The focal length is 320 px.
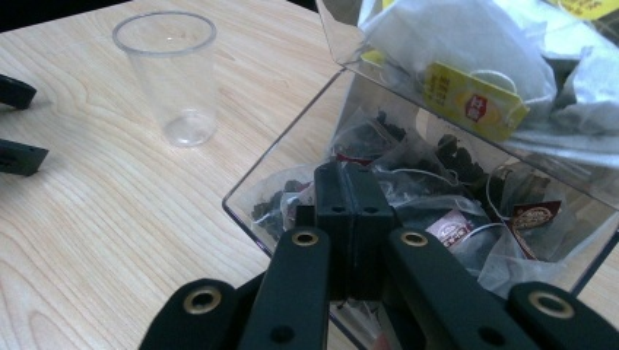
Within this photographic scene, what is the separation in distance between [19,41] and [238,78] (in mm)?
269

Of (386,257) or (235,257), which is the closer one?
(386,257)

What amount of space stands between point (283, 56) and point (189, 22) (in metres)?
0.167

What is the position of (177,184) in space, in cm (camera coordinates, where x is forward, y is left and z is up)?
(25.4, 10.6, -0.8)

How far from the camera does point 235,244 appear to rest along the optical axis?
0.224m

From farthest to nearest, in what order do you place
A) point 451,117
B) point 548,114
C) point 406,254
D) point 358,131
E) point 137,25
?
1. point 137,25
2. point 358,131
3. point 451,117
4. point 548,114
5. point 406,254

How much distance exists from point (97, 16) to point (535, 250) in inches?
21.86

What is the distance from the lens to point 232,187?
0.256 meters

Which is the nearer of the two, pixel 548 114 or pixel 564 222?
pixel 548 114

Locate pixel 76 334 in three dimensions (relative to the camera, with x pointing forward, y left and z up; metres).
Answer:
(0.177, 0.131, -0.090)

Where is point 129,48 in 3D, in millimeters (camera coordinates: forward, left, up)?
(209, 119, 84)

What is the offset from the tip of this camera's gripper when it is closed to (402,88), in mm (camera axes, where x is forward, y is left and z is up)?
(13, -28, 41)

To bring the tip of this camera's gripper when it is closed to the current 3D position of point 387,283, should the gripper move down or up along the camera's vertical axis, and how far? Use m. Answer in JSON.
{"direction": "down", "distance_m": 0.021}

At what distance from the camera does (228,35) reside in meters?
0.432

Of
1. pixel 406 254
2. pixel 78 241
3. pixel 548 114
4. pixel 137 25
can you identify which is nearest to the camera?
pixel 406 254

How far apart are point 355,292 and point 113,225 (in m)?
0.206

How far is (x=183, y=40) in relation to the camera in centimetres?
26.6

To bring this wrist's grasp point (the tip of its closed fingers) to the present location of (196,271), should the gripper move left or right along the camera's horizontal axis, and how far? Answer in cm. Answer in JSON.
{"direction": "left", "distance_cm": 8.3}

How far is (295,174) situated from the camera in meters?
0.170

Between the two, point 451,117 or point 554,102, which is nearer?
point 554,102

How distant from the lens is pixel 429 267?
2.51 inches

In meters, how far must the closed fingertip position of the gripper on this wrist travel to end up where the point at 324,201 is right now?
0.023

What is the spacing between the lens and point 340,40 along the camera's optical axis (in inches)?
5.16

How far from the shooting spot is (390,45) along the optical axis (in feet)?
0.357

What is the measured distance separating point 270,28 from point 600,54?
0.440 metres

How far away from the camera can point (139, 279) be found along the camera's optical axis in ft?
0.660
